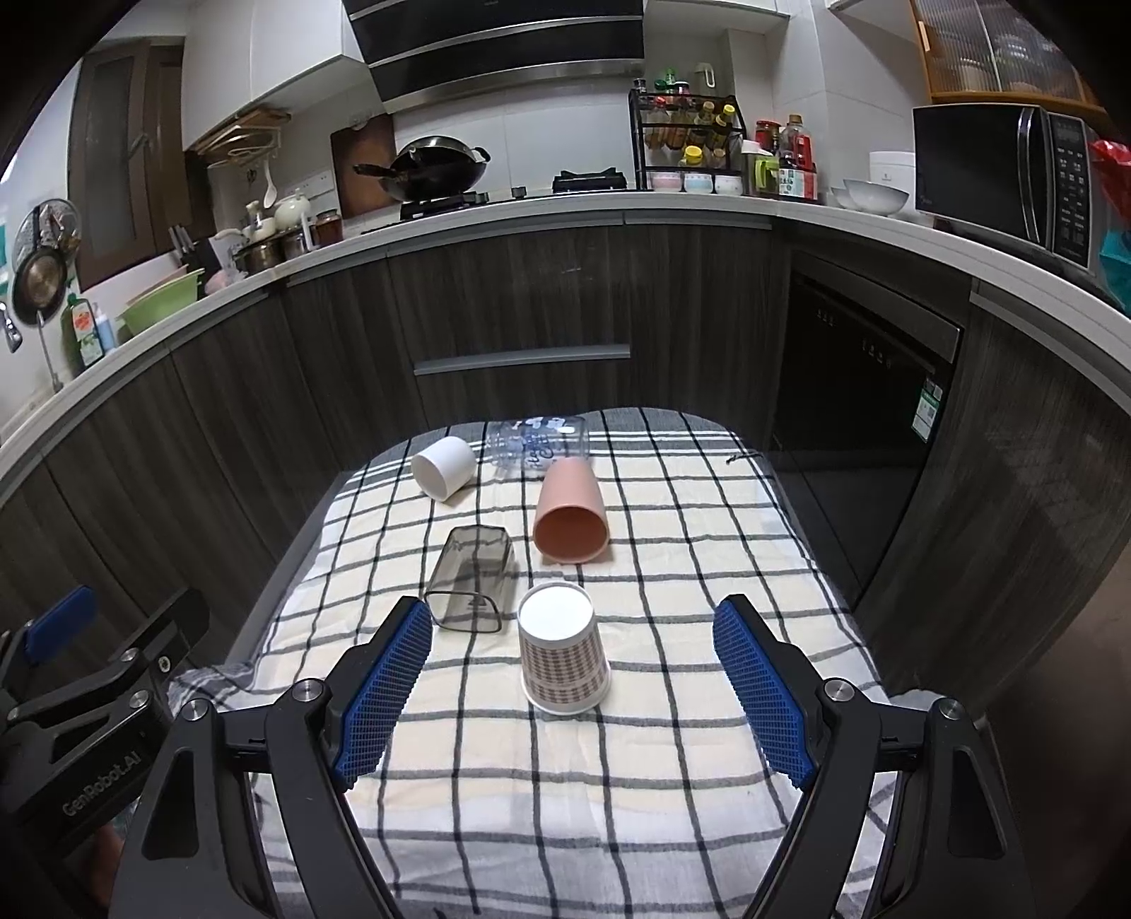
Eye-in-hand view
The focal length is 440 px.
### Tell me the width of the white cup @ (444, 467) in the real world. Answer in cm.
8.6 cm

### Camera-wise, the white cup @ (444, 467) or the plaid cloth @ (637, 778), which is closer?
The plaid cloth

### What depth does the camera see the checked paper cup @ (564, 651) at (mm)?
269 mm

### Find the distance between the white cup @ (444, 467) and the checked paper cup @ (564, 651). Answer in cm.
31.3 cm

